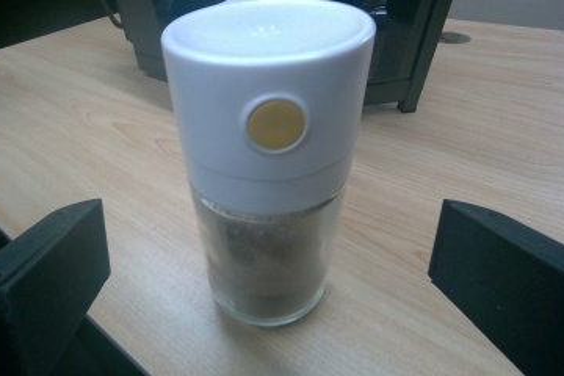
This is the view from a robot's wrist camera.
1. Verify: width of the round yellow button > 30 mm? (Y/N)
N.
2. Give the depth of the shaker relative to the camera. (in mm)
Around 90 mm.
